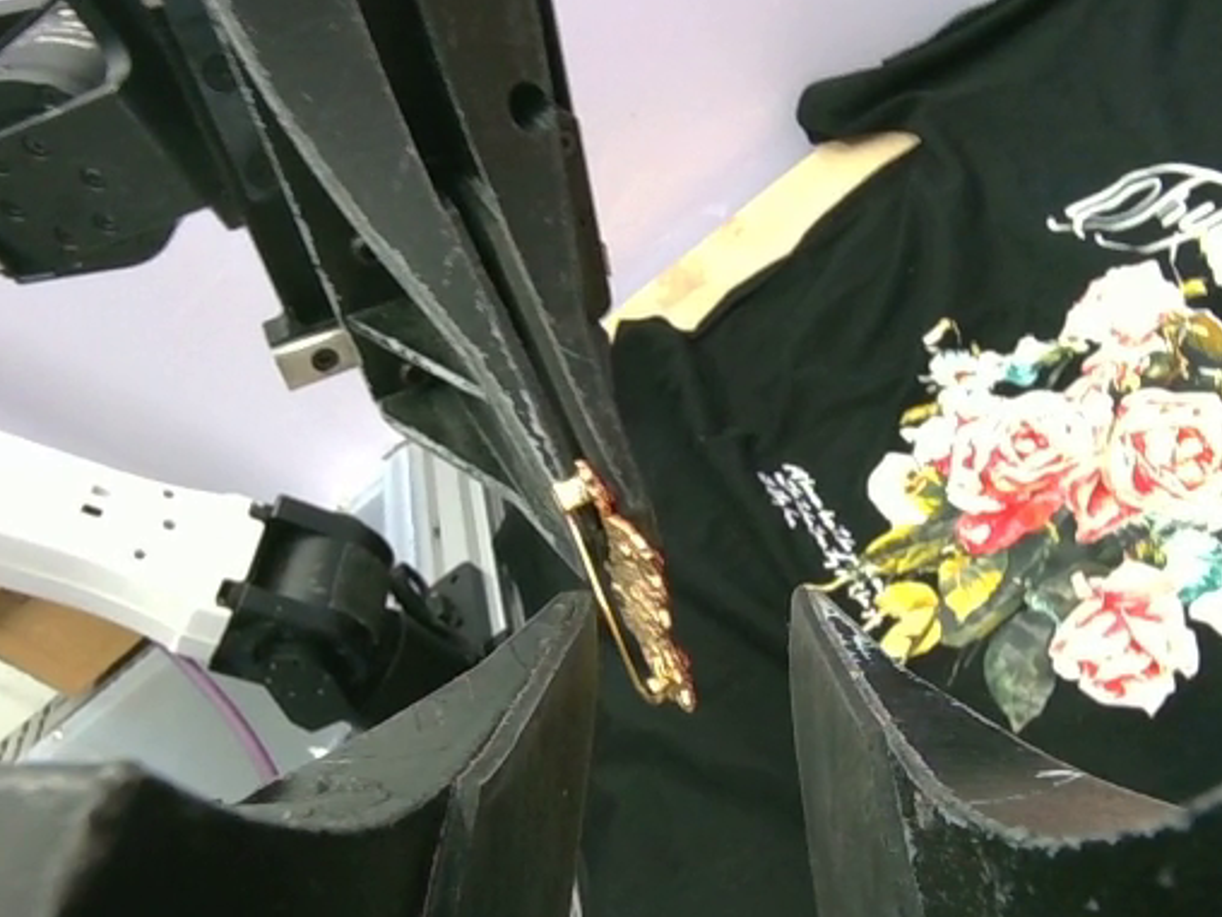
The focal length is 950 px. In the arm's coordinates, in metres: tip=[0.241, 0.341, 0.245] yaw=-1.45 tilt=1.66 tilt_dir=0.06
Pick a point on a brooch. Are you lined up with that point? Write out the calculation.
Brooch: pixel (631, 588)
Where the gripper would land if lowered vertically: (688, 609)
Gap right in the image ≈ -0.008 m
Gap up in the image ≈ 0.005 m
Image right, in the arm's axes = (cos(yaw), sin(yaw)) = (cos(-1.45), sin(-1.45)) = (0.121, -0.993)
Image up, in the arm's axes = (-sin(yaw), cos(yaw)) = (0.993, 0.121)
Move = gap right * image right + gap up * image up = -0.008 * (0.121, -0.993) + 0.005 * (0.993, 0.121) = (0.004, 0.009) m
Goal = tip + move = (0.241, 0.341) + (0.004, 0.009) = (0.245, 0.350) m
Distance to move = sqrt(0.004^2 + 0.009^2) = 0.010 m
Lined up (within 0.02 m)? 0.010 < 0.02, so yes
